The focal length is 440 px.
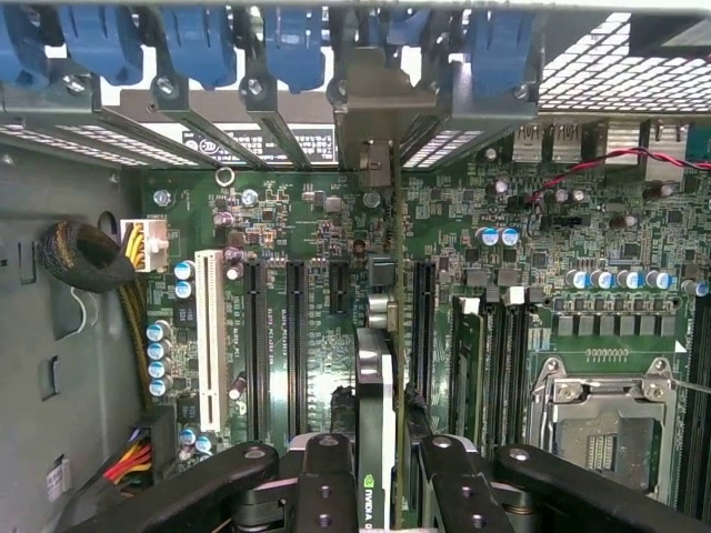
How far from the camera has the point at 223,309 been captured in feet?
0.69

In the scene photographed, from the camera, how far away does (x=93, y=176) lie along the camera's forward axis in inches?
7.11

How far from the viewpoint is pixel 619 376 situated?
0.724 ft

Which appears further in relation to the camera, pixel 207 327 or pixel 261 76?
pixel 207 327

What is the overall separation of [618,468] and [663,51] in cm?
21.8

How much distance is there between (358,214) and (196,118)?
0.11m

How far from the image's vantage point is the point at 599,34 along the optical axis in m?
0.10

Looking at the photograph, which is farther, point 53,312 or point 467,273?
point 467,273

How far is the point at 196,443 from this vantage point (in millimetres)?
215

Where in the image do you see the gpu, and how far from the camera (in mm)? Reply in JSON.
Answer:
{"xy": [376, 383], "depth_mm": 127}

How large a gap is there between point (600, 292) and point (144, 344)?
0.745 ft

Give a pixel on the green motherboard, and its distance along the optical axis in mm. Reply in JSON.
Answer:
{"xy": [300, 233], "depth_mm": 212}

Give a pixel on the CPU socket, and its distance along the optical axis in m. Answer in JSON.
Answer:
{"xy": [600, 428], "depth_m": 0.223}

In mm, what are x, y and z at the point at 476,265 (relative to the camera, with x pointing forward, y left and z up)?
(215, -60, 3)

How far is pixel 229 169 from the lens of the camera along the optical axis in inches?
8.09

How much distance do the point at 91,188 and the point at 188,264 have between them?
0.05m

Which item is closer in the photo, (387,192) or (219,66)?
(219,66)

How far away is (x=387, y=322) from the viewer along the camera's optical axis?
0.495 feet

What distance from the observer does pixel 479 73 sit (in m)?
0.09

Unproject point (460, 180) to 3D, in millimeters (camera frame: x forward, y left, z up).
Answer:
(210, -51, 44)
